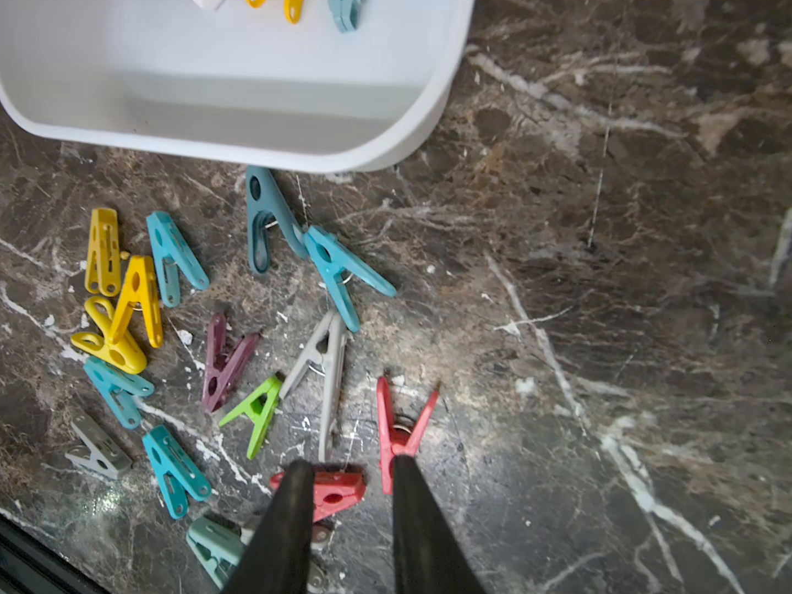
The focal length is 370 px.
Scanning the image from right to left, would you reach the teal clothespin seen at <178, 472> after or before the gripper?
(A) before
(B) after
B
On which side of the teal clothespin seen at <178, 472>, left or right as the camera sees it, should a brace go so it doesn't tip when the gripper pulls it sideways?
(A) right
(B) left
A
